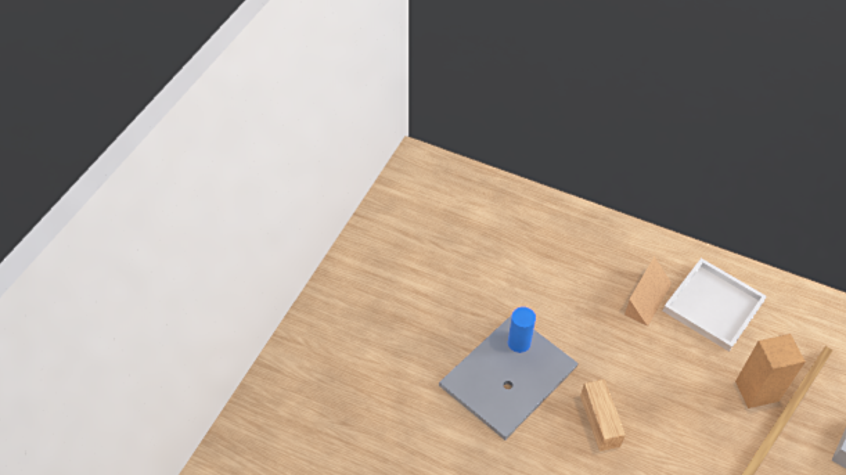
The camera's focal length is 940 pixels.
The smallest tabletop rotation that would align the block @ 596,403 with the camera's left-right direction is 78 degrees.
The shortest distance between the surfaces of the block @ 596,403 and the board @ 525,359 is 1 inch.
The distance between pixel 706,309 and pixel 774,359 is 7 inches.
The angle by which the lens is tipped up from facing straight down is 38 degrees.
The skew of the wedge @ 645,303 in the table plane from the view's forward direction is 31 degrees.
